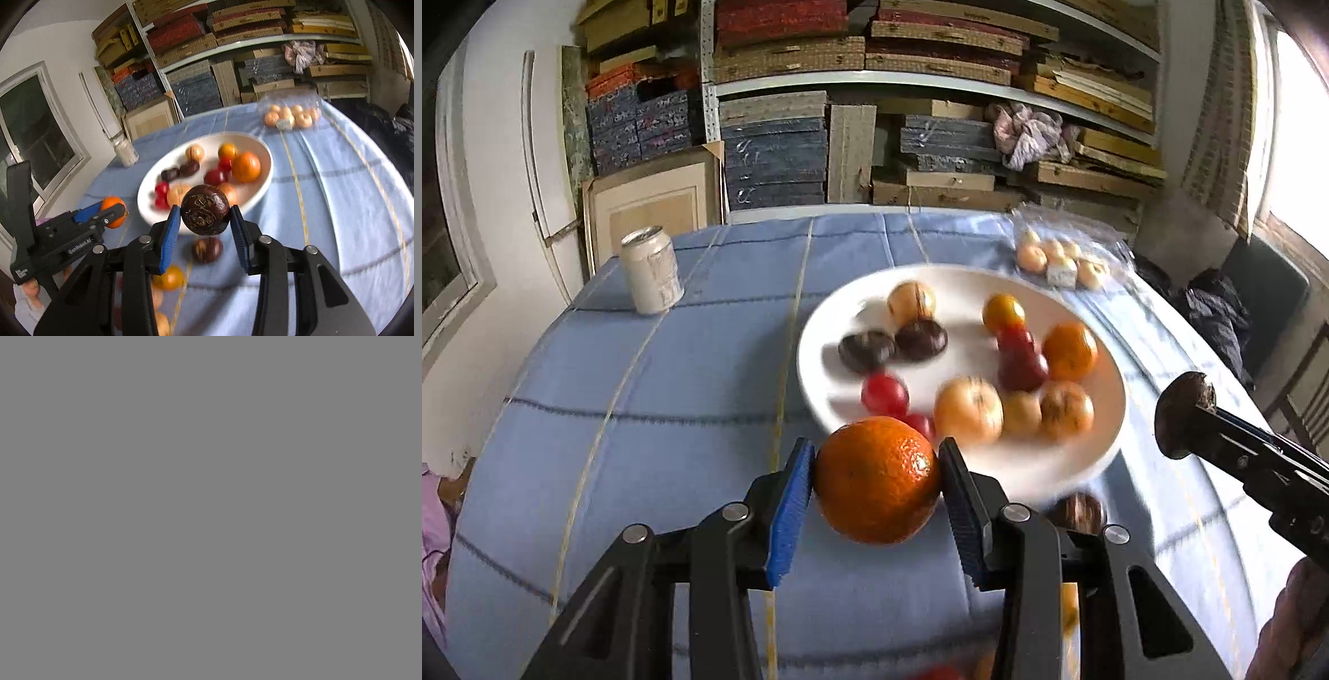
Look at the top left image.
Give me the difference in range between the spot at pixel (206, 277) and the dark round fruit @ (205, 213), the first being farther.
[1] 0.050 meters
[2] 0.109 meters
[1]
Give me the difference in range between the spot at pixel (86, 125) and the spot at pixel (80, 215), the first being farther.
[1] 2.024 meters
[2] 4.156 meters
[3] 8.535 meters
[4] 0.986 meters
[4]
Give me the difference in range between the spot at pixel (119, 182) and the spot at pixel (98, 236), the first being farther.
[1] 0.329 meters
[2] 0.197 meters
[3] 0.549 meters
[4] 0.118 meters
[1]
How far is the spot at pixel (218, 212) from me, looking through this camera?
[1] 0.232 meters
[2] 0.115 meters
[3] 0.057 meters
[2]
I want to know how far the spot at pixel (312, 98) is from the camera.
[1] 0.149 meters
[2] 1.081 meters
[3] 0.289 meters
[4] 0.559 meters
[3]
